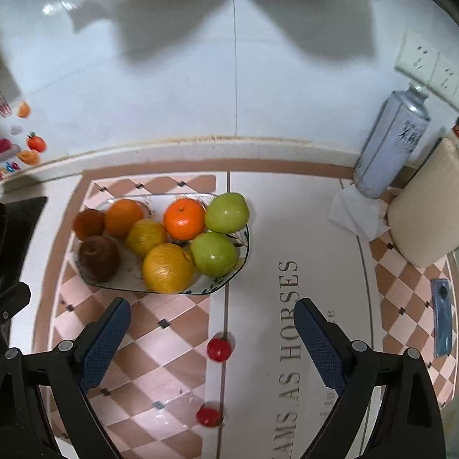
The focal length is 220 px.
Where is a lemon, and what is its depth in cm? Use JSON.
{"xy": [168, 270], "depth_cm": 23.9}
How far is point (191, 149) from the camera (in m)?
0.385
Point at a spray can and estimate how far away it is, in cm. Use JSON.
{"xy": [382, 149], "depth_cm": 25.9}
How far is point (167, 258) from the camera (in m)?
0.241
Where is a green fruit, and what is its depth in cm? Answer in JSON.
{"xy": [227, 214], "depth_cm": 27.0}
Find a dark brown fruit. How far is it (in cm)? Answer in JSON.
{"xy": [98, 254], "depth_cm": 26.1}
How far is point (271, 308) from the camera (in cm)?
27.8
